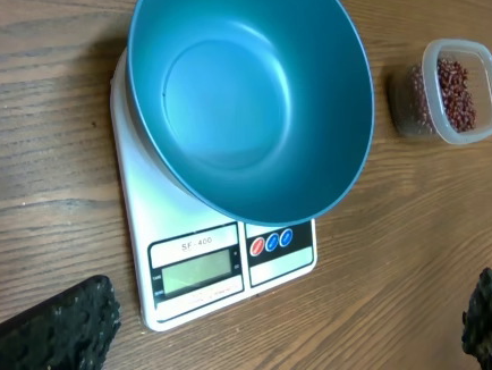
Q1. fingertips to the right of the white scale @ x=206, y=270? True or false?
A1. true

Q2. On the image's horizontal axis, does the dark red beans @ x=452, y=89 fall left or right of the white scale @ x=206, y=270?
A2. right

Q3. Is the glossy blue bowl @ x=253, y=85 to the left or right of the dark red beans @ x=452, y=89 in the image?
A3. left

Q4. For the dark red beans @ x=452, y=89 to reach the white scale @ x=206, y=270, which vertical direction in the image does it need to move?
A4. down

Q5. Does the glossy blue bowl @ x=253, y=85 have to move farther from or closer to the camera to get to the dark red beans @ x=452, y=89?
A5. farther

